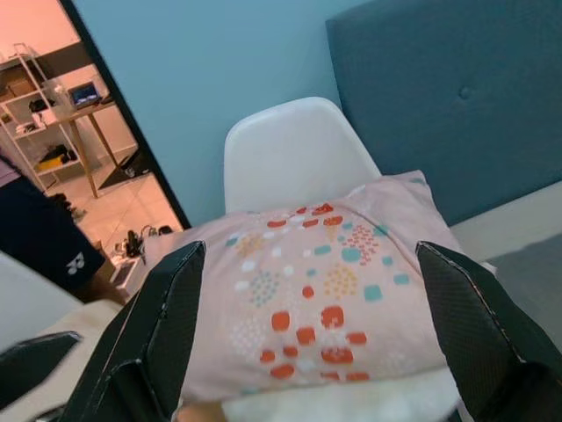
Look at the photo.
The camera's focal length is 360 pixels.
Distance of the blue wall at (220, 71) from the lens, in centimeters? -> about 72.6 cm
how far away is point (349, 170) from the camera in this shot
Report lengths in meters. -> about 0.750 m
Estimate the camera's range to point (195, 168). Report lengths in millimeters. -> about 812 mm
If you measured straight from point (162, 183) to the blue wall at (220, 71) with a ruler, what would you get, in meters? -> about 0.289 m
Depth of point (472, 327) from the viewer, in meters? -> about 0.081 m
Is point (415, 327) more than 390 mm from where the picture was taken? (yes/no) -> yes
